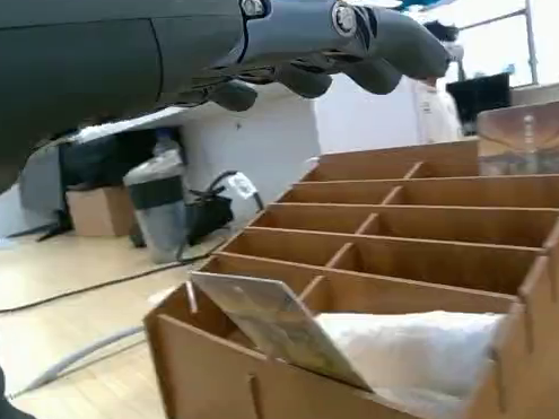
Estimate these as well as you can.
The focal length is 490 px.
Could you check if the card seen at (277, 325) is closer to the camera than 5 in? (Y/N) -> N
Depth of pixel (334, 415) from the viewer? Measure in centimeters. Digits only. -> 17.9
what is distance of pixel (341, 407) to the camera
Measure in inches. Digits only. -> 6.9
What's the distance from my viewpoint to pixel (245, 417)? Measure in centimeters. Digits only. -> 23.4
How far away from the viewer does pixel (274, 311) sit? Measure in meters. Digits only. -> 0.168
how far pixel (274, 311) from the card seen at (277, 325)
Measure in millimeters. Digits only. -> 11
